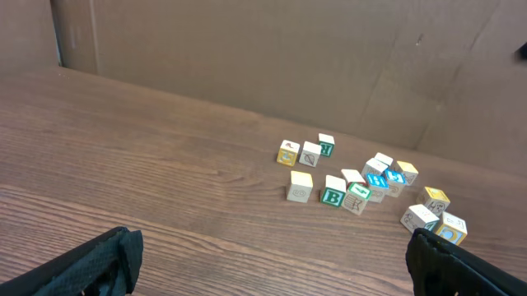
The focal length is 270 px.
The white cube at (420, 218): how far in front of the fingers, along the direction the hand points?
The white cube at (420, 218) is 21.2 cm ahead.

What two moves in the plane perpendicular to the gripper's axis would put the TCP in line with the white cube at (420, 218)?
To center the white cube at (420, 218) on the tool axis, the gripper moves 21.1 cm right and 17.1 cm down.

